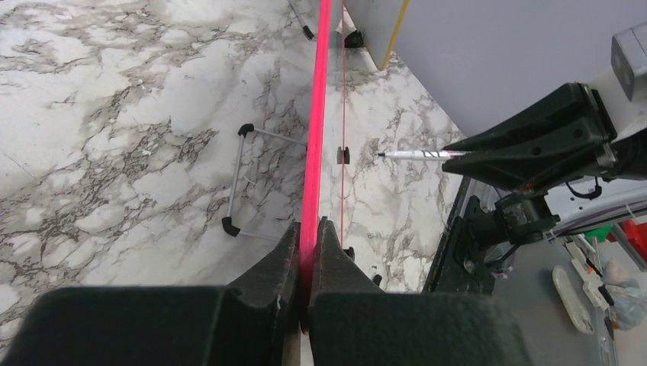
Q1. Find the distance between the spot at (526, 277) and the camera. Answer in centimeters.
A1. I'd estimate 71 centimeters.

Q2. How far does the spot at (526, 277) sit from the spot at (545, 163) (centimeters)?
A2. Roughly 53 centimeters in a straight line.

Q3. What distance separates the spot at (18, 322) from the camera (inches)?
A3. Roughly 10 inches from the viewpoint.

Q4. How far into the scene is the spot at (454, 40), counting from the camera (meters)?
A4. About 0.76 meters.

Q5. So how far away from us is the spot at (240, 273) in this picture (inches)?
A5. Roughly 14 inches.

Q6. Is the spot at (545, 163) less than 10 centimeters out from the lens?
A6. no

